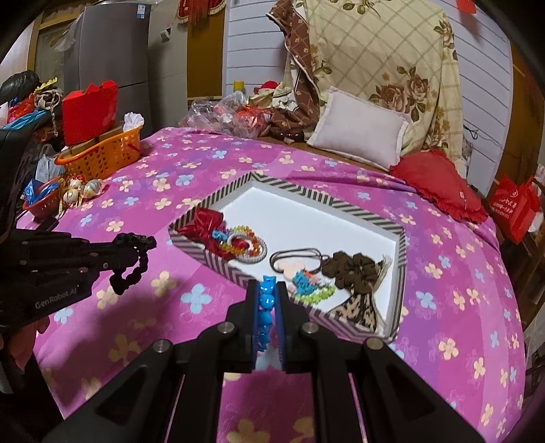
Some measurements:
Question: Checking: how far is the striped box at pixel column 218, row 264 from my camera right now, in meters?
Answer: 0.251m

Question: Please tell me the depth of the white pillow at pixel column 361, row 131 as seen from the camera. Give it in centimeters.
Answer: 73.4cm

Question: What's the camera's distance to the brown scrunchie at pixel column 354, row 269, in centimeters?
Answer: 25.5cm

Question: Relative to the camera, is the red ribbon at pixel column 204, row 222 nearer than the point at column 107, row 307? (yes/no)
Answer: No

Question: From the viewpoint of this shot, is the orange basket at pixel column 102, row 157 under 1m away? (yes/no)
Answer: Yes

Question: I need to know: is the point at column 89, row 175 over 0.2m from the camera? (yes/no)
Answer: Yes

